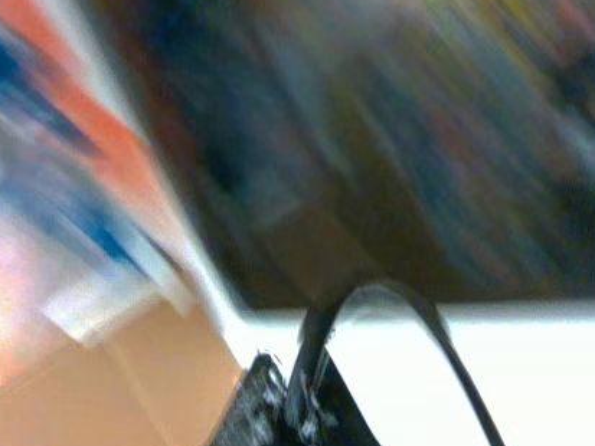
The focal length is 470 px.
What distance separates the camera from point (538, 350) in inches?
21.87

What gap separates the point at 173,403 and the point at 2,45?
0.732 metres

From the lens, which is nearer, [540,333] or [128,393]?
[540,333]

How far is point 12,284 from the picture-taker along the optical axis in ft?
2.663

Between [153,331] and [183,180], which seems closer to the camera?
[183,180]

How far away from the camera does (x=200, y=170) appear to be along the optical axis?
0.848m

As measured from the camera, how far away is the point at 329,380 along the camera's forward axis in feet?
0.249

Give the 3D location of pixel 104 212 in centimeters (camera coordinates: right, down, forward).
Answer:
(-39.4, -2.2, 94.0)

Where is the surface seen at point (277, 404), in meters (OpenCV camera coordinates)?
(-0.003, 0.027, 0.069)

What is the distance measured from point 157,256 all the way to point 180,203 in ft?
0.435

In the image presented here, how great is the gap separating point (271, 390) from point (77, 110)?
0.912m

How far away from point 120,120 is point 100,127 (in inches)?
1.69

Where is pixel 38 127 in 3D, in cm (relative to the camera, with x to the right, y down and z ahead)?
(-46.7, -17.3, 82.2)

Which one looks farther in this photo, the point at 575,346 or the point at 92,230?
the point at 92,230

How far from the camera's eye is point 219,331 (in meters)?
1.060

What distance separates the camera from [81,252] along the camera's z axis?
0.897 metres

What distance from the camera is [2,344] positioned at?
78.6cm

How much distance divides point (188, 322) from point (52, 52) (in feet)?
1.931

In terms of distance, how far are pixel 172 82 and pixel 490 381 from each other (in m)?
0.666

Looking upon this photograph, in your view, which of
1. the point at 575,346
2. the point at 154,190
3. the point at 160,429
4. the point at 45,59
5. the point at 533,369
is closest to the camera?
the point at 575,346

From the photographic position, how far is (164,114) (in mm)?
841

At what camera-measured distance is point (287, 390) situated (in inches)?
2.88

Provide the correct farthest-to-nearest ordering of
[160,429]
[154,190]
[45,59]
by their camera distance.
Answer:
[154,190]
[160,429]
[45,59]
